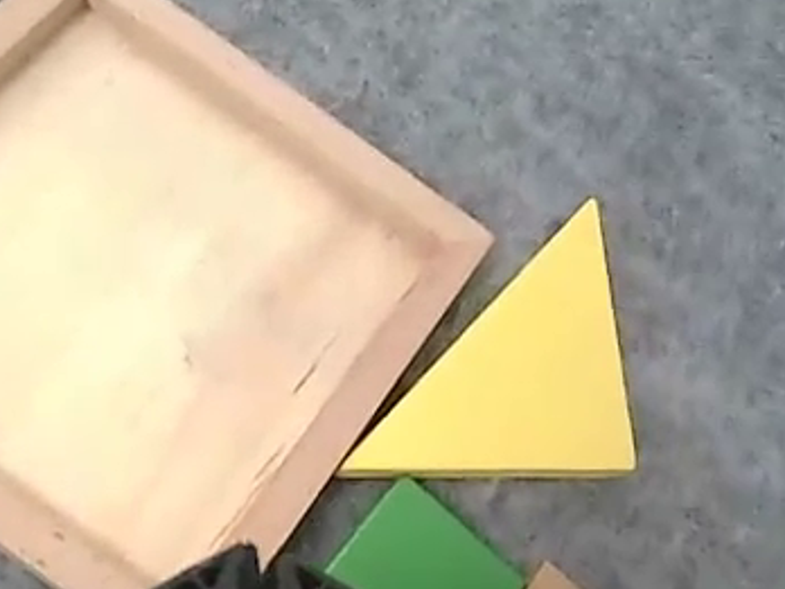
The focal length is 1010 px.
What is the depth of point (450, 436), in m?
0.222
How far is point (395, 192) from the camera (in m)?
0.233
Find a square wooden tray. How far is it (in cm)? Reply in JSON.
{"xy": [100, 287], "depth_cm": 21.8}
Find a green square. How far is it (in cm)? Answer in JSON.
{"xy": [411, 558], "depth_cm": 21.0}
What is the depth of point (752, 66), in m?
0.286
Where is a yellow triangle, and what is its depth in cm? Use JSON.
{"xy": [526, 400], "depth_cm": 22.9}
